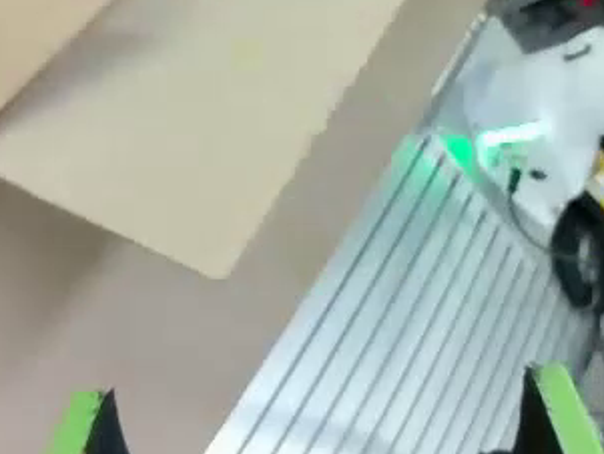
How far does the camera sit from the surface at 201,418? ~43.9cm
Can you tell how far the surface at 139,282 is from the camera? ~42.8cm
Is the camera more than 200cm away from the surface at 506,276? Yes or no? no
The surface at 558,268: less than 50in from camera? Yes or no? yes
